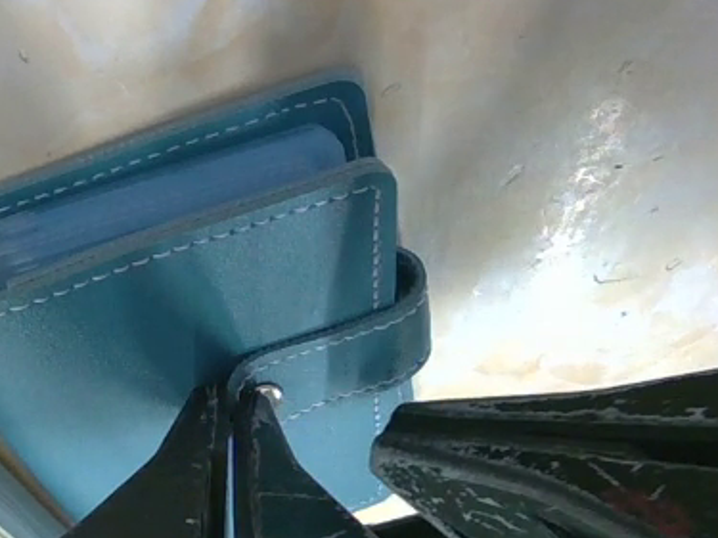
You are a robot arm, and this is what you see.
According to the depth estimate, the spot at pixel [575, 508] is 11.4 cm from the camera.
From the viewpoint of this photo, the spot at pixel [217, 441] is 11.3 cm away.
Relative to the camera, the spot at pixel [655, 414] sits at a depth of 11.8 cm.
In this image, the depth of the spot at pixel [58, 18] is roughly 10.5 cm.
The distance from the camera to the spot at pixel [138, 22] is 10.9 cm.
